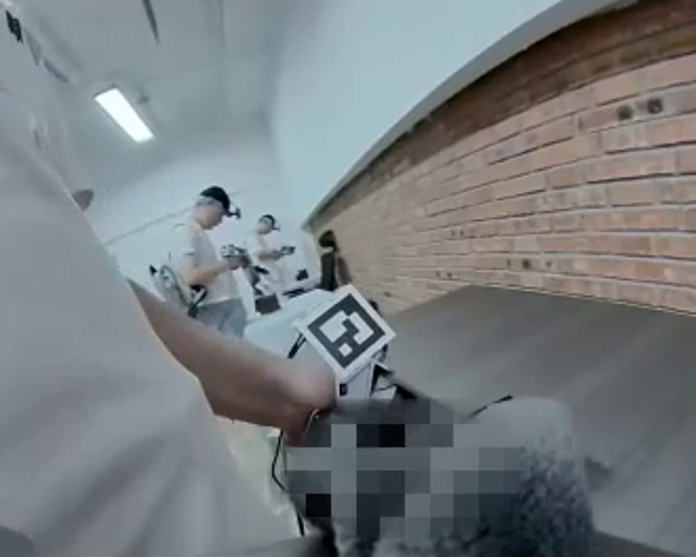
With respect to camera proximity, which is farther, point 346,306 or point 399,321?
point 399,321

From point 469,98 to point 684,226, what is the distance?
81.1 centimetres

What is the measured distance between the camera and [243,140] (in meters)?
4.903

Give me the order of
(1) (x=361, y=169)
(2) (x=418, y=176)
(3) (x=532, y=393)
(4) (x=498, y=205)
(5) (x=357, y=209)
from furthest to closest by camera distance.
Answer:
(5) (x=357, y=209) > (1) (x=361, y=169) > (2) (x=418, y=176) > (4) (x=498, y=205) > (3) (x=532, y=393)

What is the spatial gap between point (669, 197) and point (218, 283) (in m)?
2.297

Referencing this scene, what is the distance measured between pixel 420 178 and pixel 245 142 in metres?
4.169

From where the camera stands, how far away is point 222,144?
15.844 ft

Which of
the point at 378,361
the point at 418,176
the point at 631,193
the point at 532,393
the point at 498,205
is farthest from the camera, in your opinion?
the point at 418,176

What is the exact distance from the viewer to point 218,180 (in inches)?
190.10

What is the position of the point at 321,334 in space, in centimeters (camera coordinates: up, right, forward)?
(-4.9, -2.5, 29.5)

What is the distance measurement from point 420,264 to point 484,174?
758 mm

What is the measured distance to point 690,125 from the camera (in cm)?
37.6

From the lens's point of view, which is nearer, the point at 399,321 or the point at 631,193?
the point at 631,193

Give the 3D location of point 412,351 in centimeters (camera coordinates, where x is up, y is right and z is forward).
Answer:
(-17.7, 15.3, 76.9)

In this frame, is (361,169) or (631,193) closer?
(631,193)

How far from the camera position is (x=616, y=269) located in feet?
1.984

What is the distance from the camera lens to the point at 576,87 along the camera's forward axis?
2.025 feet

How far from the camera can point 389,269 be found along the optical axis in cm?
227.1

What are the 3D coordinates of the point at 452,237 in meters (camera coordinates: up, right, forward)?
(0.189, 0.433, 1.346)

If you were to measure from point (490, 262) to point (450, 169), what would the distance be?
1.341 ft

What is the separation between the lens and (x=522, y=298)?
0.889 metres

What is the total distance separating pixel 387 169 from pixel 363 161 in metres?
0.152

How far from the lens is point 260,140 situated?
4953 millimetres
